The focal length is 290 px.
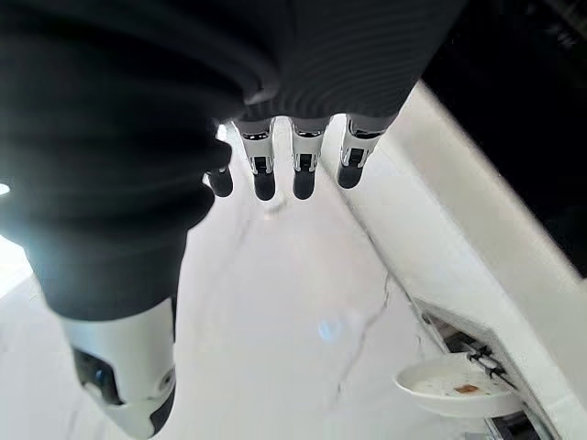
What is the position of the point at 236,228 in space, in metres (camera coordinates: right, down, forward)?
(-0.116, -0.017, 0.770)

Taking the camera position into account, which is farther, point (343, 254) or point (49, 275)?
point (343, 254)

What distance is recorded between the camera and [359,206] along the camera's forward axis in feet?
2.000

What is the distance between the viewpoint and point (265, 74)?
0.065 m

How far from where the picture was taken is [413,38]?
0.225 ft

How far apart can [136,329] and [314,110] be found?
0.263ft

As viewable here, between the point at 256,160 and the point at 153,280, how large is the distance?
0.124m

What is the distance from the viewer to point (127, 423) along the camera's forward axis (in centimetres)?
7.9

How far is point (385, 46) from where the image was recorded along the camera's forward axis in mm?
69

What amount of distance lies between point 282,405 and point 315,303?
234 mm

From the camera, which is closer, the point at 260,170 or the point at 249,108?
the point at 249,108

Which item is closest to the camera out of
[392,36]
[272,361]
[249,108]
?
[392,36]

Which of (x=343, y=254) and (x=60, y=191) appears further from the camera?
(x=343, y=254)

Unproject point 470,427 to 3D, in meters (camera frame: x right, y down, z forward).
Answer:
(0.351, 0.353, 0.527)

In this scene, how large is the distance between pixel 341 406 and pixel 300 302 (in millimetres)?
241

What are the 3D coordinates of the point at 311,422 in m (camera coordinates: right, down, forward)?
(0.068, 0.398, 0.616)

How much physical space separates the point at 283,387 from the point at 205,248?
0.375m

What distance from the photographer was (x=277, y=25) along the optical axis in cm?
5.6

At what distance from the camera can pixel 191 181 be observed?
6.1 centimetres

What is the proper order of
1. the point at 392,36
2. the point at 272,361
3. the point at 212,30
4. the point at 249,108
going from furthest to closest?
1. the point at 272,361
2. the point at 249,108
3. the point at 392,36
4. the point at 212,30

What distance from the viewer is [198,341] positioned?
65.7 centimetres

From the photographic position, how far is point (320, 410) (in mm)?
623
